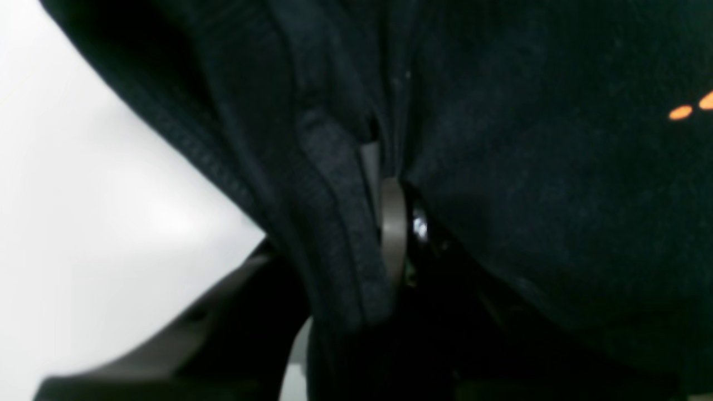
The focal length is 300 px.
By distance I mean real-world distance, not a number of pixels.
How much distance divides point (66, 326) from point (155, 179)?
96 mm

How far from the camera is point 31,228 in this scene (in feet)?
0.457

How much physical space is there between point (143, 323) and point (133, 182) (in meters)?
0.071

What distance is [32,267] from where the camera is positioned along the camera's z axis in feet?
0.472

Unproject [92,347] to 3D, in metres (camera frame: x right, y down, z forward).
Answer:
(-0.138, 0.074, 0.152)

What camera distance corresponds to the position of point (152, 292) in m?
0.144

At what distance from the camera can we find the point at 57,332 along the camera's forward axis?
0.151m

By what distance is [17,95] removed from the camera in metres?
0.124

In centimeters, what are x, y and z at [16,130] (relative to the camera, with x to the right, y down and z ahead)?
(-15.0, -3.2, 12.8)

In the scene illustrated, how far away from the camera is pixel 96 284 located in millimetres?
145

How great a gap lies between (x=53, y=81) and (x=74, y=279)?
9.1 cm

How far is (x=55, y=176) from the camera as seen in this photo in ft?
0.434

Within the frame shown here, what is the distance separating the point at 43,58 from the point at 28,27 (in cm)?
1.3

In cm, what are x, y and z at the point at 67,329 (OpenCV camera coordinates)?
(-14.9, 6.4, 15.0)

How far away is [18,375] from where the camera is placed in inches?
6.25

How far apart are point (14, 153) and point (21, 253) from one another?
0.049 metres

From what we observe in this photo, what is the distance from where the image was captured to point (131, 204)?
0.441 feet

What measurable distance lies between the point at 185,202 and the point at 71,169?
0.052 m
